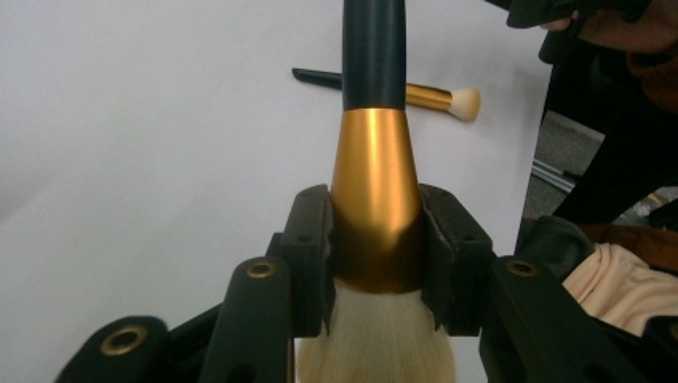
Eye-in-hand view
[request] Compute the depth of the large makeup brush at (373, 160) in camera coordinates.
a) 4.7 inches b) 1.3 inches c) 3.1 inches d) 2.0 inches
[reply] c) 3.1 inches
[request] Which object, point (11, 144) or point (403, 146), has more distance to the camera?
a) point (403, 146) b) point (11, 144)
[reply] b) point (11, 144)
[request] Point (533, 141) is how far from the camera?
a) 13.1 inches b) 20.7 inches
[reply] a) 13.1 inches
[request] Check: point (35, 90) nearer than 5 inches to camera?
a) Yes b) No
[reply] b) No
